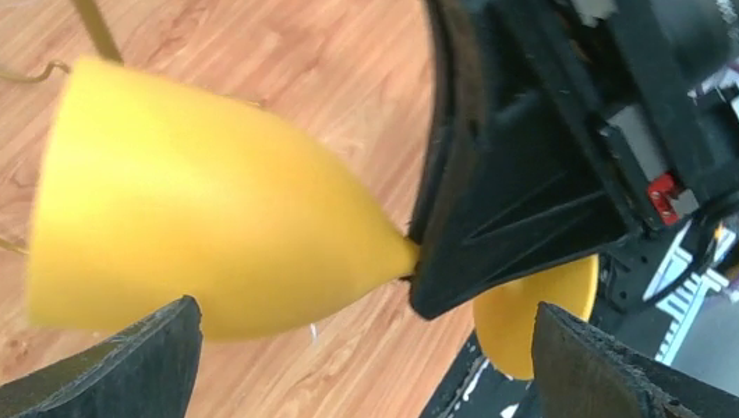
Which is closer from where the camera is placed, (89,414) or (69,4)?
(89,414)

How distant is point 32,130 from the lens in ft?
1.65

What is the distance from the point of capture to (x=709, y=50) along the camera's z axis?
0.15 metres

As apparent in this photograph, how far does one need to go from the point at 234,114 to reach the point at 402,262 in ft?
0.24

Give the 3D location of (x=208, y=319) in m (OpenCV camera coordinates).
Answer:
(-0.045, 0.031, 0.165)

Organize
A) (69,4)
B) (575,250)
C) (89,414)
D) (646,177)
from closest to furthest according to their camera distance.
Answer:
(89,414)
(646,177)
(575,250)
(69,4)

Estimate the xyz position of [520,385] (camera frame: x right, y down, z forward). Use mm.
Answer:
(120, 140, 470)

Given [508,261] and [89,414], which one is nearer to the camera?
[89,414]

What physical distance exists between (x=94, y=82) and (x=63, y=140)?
0.065ft

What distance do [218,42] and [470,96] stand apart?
1.457 feet

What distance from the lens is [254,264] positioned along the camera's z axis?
161 mm

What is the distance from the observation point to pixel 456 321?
1.589ft

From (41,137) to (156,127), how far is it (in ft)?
1.36

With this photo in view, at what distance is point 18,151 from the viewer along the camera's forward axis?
49.6cm

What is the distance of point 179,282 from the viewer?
155mm

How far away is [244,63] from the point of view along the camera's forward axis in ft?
1.81

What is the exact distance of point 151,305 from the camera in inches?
6.16

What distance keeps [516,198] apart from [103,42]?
0.23 metres

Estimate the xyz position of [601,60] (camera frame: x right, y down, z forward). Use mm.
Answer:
(56, -36, 148)

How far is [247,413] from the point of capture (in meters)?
0.44

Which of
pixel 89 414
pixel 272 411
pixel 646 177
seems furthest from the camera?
pixel 272 411

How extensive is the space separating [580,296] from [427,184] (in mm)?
69

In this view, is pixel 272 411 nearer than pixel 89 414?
No
